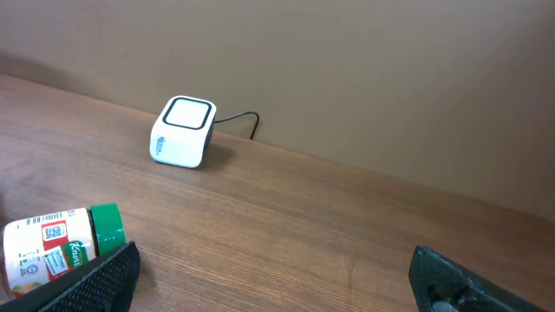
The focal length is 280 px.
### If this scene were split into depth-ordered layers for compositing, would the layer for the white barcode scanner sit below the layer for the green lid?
yes

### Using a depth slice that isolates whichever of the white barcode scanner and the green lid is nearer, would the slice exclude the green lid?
no

